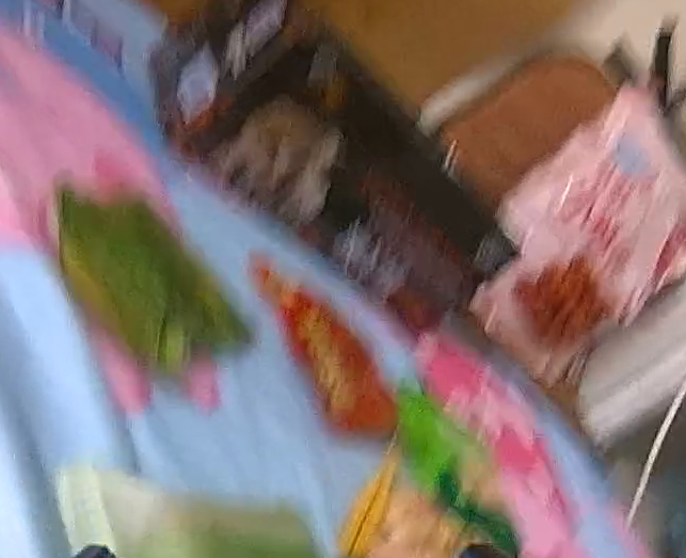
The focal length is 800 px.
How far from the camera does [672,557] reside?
76.1cm

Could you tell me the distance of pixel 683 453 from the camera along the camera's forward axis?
0.811 metres

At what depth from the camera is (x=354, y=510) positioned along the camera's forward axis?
10.14 inches

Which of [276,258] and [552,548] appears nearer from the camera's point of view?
[276,258]

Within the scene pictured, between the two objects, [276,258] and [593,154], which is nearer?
[276,258]

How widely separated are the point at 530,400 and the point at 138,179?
16.08 inches

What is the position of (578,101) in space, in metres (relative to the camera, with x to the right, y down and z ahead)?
(0.194, -0.149, 0.630)

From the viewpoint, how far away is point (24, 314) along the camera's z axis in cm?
18.4

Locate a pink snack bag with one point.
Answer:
[600, 220]

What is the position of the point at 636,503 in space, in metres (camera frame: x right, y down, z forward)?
(0.320, 0.234, 0.795)

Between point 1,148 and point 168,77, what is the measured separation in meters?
0.164

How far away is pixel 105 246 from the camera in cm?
22.0

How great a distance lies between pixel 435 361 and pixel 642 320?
1.604 ft

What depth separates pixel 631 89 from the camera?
1.902 ft

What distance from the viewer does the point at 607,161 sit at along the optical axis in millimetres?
594

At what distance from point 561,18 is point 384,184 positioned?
1.042 feet

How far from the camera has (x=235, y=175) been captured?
1.158 ft

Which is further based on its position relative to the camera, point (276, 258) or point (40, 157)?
point (276, 258)
